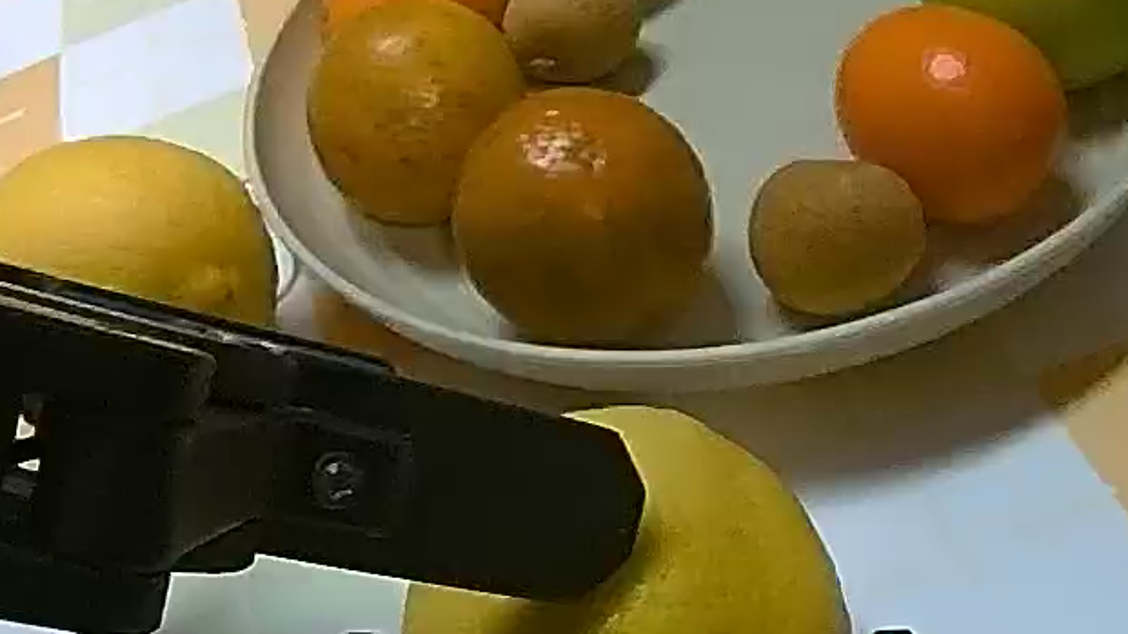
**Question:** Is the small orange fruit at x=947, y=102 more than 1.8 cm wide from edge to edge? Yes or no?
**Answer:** yes

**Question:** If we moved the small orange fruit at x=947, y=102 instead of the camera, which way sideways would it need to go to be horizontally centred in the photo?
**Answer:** left

